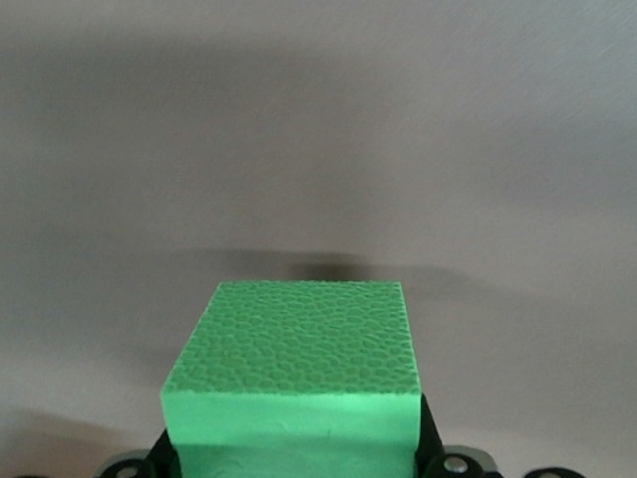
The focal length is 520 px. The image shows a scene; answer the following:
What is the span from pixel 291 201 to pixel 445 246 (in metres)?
0.06

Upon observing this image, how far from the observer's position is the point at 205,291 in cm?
21.3

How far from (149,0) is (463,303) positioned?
15.9 cm

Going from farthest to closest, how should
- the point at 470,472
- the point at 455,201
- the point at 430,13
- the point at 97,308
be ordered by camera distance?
the point at 97,308, the point at 455,201, the point at 430,13, the point at 470,472

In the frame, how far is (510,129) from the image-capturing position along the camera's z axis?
0.576 feet

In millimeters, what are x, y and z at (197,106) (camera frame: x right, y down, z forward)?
(-44, -48, 187)

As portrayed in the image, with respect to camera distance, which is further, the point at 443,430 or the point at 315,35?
the point at 443,430

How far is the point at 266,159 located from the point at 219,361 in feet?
0.29

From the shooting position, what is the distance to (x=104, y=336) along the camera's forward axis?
22.7cm

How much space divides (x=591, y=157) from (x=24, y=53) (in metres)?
0.21

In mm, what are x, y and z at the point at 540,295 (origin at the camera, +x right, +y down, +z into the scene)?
(86, 22, 196)

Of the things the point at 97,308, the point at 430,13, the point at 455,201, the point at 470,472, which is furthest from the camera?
the point at 97,308

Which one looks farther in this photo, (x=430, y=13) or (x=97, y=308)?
(x=97, y=308)

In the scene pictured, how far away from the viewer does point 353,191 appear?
190mm

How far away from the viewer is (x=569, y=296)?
19.5 centimetres

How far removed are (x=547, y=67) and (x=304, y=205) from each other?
97 millimetres

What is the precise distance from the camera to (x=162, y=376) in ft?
0.76

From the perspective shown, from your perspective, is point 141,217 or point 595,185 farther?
point 141,217

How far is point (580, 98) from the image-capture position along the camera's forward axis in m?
0.17

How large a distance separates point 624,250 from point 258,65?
150mm

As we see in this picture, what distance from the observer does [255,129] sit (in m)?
0.19

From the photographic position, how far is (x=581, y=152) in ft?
0.57

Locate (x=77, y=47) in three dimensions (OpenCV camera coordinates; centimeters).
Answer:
(-8.6, -6.9, 18.4)
